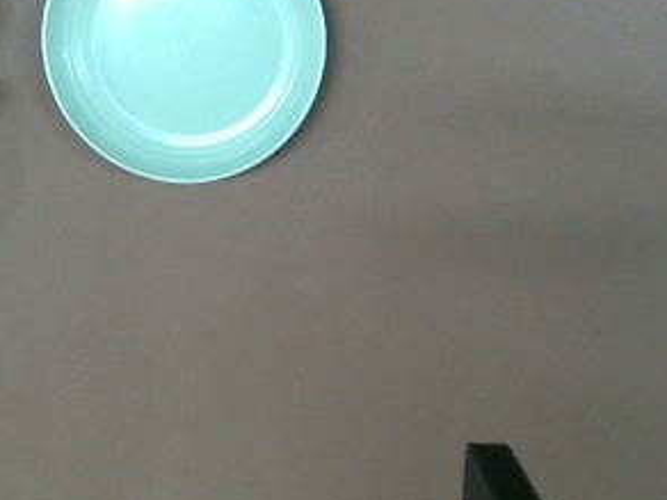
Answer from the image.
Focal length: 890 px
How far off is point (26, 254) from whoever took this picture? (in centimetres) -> 66.3 centimetres.
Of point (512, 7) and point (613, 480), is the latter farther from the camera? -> Yes.
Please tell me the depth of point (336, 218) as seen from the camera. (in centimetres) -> 66.3 centimetres.
